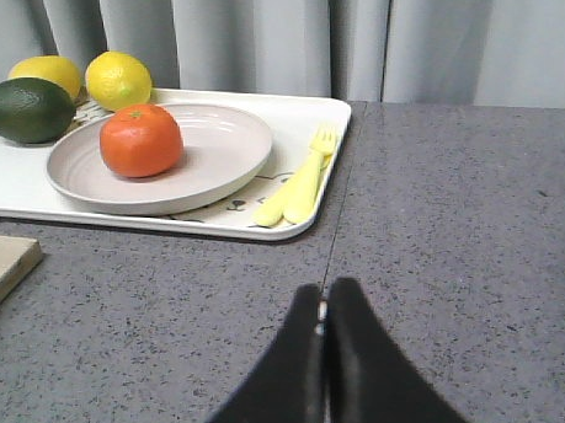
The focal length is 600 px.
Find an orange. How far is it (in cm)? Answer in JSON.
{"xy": [139, 138], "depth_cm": 51.5}
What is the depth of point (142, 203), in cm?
46.4
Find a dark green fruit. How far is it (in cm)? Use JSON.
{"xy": [25, 108], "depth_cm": 58.2}
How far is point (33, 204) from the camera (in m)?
0.517
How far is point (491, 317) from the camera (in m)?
0.386
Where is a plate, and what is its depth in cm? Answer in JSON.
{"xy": [227, 142], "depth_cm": 61.5}
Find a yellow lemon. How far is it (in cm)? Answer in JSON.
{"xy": [118, 78], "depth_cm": 64.1}
